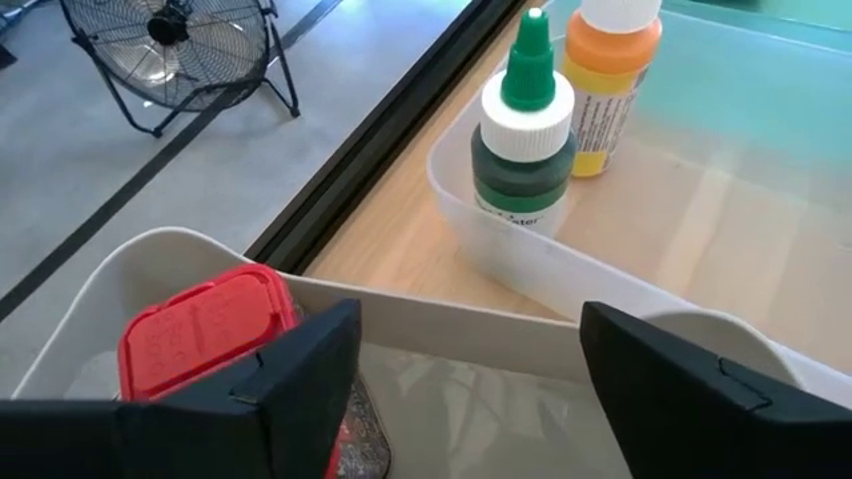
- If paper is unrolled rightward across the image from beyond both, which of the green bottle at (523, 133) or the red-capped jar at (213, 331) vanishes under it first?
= the red-capped jar
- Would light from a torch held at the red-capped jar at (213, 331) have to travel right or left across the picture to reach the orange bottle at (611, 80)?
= right
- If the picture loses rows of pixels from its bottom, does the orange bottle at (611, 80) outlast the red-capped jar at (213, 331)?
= yes
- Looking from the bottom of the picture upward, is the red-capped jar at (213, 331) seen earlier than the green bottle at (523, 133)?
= yes
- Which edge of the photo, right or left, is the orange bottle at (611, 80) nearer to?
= right
